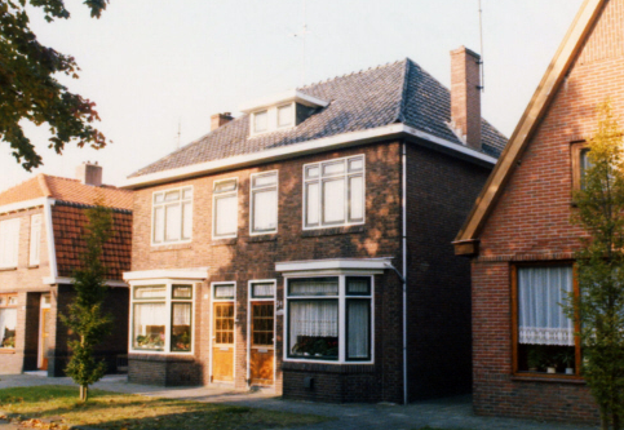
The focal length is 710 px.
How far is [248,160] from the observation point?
799 inches

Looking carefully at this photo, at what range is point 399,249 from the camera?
1695cm

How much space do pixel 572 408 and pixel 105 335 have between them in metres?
10.9

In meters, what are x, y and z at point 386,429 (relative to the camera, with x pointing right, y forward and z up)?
(1.36, 12.68, -3.88)

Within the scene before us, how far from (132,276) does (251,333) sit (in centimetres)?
474

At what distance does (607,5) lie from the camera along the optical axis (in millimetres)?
13304

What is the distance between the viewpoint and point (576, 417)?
41.5 feet

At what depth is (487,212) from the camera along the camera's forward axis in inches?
555

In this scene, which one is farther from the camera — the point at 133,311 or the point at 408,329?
the point at 133,311

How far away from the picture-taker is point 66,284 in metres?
24.6

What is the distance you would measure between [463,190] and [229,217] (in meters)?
6.87

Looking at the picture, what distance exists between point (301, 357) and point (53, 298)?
35.2ft

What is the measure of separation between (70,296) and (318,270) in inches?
448

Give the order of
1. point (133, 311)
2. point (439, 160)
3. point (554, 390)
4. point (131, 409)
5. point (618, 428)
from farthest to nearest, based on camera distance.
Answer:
1. point (133, 311)
2. point (439, 160)
3. point (131, 409)
4. point (554, 390)
5. point (618, 428)

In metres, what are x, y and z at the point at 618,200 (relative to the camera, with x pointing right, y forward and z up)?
(4.21, 9.61, 0.20)

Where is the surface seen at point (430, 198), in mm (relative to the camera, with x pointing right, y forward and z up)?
(3031, 17982, 428)

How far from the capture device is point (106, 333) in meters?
17.4

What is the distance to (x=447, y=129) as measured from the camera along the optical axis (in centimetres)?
1912

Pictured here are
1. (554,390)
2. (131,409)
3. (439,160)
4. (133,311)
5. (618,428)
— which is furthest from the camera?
(133,311)

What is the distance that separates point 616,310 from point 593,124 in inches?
187

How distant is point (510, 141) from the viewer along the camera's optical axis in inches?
542

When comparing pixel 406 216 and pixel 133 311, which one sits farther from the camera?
pixel 133 311
